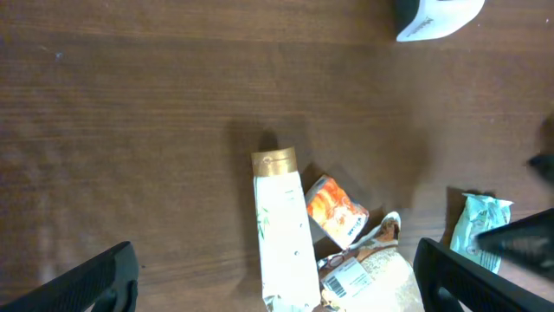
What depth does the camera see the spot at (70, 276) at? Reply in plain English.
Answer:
Looks like 0.068 m.
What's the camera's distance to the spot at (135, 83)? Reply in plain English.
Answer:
Depth: 0.298 m.
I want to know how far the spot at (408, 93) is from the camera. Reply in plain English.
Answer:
It's 0.375 m away.
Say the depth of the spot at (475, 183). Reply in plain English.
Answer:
0.405 m.
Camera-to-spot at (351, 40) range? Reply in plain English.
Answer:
Around 0.354 m.
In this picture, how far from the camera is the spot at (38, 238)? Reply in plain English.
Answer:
The spot at (38, 238) sits about 0.280 m away.
